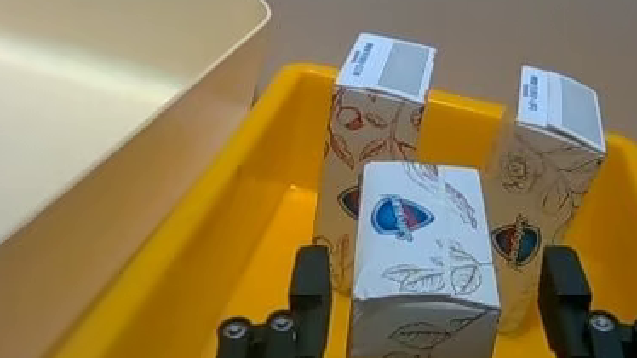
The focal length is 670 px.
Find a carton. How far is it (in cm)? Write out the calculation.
Pixel: (424, 295)
Edge pixels: (352, 288), (498, 300)
Apparent size = √((498 - 352)² + (300 - 288)²) = 146 px
Real size ≈ 3.3 cm
Distance from the camera = focal length · real size / apparent size = 670 · 3.3 / 146 = 15.1 cm
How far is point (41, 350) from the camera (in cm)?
21.9
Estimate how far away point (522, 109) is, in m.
0.254
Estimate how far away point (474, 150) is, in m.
0.328
